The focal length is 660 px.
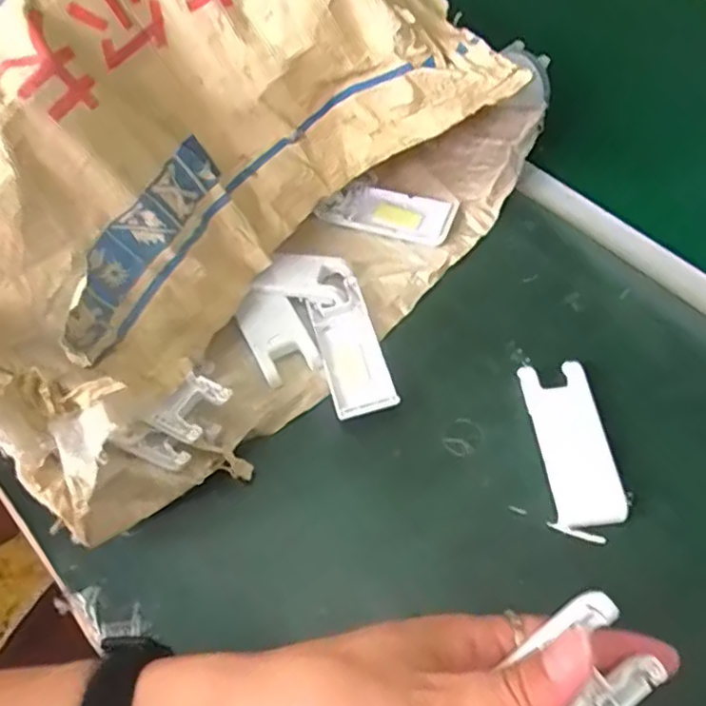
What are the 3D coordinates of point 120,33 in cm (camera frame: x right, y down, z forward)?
(-14.3, -19.7, 40.5)

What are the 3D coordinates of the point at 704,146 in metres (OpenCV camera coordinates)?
(0.480, -0.283, 0.897)

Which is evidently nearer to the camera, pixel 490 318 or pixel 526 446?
pixel 526 446

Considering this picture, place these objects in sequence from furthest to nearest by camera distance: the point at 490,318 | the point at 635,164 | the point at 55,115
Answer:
the point at 635,164
the point at 490,318
the point at 55,115

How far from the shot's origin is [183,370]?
1.308ft

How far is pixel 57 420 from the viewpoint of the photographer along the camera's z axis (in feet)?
1.167

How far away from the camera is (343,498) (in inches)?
15.25

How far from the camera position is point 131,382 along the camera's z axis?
15.55 inches

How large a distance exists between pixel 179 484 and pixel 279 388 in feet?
0.281

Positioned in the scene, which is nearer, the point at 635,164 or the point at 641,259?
the point at 641,259

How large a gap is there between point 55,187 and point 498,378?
288 mm

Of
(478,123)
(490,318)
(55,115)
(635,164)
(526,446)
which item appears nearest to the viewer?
(55,115)

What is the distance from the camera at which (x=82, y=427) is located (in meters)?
0.351

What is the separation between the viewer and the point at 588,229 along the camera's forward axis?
48.5 cm

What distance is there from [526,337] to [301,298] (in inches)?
6.12

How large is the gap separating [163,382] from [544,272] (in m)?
0.270

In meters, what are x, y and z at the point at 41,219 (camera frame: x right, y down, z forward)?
(-0.175, -0.075, 0.369)

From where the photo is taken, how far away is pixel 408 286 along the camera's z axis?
0.467 m

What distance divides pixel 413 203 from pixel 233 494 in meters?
0.257

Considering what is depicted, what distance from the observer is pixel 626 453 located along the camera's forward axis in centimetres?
39.5

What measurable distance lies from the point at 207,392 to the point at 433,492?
14.6 centimetres

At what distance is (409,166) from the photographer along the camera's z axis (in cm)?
52.4

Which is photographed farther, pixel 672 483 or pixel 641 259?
pixel 641 259
